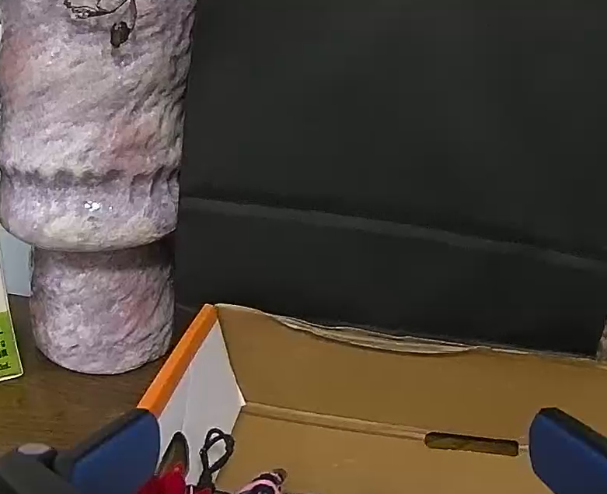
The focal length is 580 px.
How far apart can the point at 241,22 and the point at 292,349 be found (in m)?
0.176

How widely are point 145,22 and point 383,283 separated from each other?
189mm

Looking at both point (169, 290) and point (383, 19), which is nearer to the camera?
point (383, 19)

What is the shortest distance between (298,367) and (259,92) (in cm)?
15.1

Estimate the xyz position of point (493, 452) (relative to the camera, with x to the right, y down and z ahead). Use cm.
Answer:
(11.1, 12.1, 31.5)

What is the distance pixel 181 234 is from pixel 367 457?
0.531 ft

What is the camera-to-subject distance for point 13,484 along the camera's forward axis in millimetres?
79

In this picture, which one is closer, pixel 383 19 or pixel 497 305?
pixel 383 19

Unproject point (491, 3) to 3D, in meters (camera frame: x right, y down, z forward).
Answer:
(0.091, -0.121, 0.257)

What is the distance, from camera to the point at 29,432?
0.296 m

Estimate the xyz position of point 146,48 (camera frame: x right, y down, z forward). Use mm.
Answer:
(-83, -104, 284)

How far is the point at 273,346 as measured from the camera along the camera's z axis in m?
0.318

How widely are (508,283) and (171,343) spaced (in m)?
0.224

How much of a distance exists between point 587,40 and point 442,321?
0.171 m

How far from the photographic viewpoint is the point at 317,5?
0.887 feet

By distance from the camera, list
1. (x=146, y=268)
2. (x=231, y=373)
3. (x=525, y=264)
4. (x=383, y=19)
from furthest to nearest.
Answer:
(x=146, y=268)
(x=231, y=373)
(x=525, y=264)
(x=383, y=19)

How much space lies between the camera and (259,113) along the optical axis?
0.292 metres

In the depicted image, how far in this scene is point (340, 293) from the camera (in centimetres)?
31.8

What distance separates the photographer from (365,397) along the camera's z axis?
32.2cm

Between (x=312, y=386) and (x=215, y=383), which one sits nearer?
(x=215, y=383)

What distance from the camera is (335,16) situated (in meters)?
0.272

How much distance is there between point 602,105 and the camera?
0.261 m

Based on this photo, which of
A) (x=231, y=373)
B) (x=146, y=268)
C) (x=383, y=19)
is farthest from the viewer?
(x=146, y=268)
